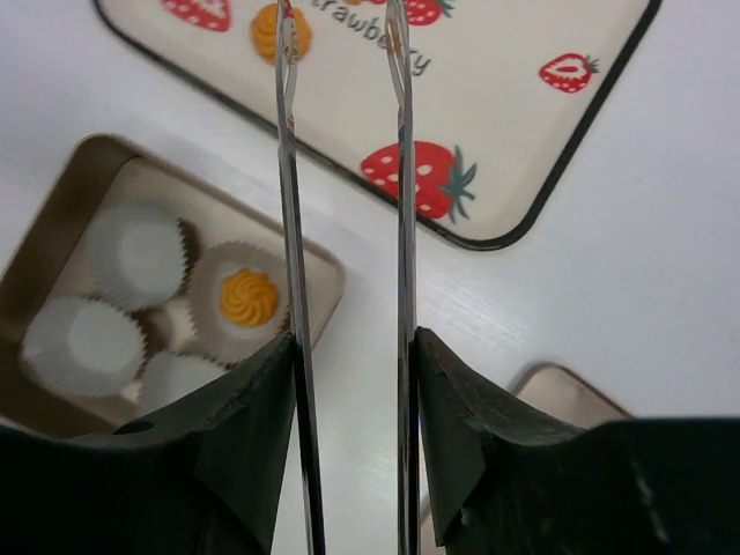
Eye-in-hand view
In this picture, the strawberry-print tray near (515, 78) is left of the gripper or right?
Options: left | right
right
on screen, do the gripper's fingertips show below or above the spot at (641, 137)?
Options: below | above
below
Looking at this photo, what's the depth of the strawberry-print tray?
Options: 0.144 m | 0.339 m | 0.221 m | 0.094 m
0.339 m
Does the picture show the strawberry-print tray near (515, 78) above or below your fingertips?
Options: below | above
above
